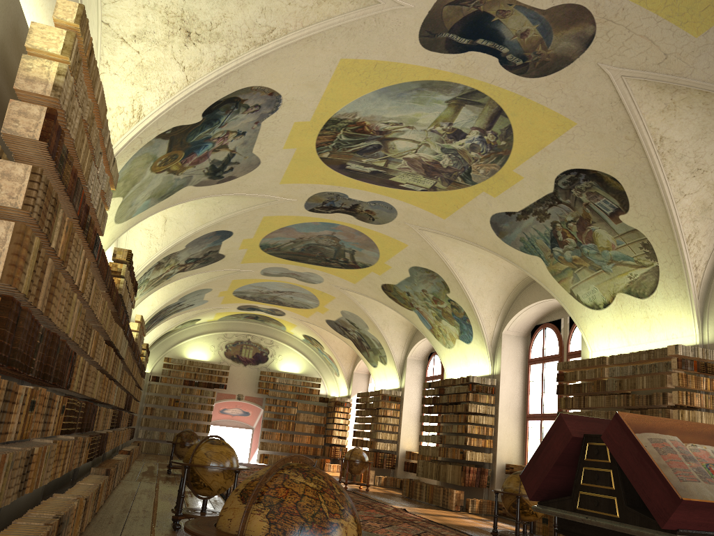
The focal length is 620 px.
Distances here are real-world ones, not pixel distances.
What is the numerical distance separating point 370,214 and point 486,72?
7002 millimetres

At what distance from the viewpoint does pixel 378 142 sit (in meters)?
12.6

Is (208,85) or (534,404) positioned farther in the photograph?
(534,404)

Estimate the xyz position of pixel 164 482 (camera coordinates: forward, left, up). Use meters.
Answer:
(16.65, 5.19, -5.44)

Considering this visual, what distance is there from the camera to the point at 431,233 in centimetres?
1664

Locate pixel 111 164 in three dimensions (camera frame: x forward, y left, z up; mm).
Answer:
(7917, 3148, 1484)

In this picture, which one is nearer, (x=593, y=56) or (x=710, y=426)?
(x=710, y=426)

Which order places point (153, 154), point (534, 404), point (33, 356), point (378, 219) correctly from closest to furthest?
point (33, 356) < point (153, 154) < point (378, 219) < point (534, 404)

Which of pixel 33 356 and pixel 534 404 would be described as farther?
pixel 534 404

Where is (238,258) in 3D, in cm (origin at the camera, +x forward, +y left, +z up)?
(2089, 402, 74)

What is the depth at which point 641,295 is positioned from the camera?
41.6 ft

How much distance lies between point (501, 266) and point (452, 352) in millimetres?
4831

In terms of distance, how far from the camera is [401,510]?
15575 millimetres

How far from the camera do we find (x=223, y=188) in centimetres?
1367

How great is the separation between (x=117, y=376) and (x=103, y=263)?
6519 millimetres

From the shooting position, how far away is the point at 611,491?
4572 mm

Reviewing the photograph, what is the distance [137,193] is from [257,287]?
15.3 m

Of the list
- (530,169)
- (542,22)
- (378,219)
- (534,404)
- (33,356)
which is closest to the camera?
(33,356)

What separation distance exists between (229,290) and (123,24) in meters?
18.7

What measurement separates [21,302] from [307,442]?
29.3 m

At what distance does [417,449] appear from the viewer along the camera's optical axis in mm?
25462

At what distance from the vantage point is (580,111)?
10.3 meters

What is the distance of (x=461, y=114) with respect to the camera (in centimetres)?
1120
